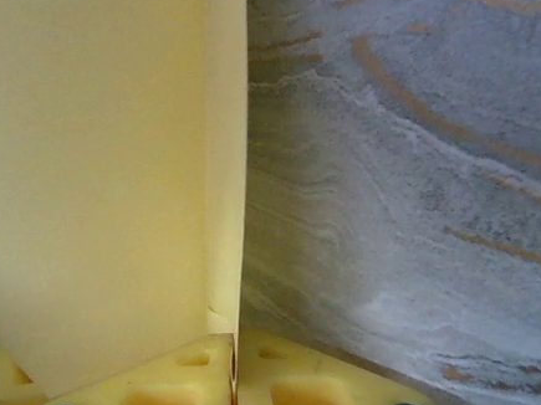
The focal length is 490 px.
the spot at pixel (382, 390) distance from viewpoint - 7 cm
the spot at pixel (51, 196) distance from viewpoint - 9 cm
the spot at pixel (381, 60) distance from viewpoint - 7 cm
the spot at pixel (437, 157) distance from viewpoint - 7 cm
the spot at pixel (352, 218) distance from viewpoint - 8 cm
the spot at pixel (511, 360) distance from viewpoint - 7 cm
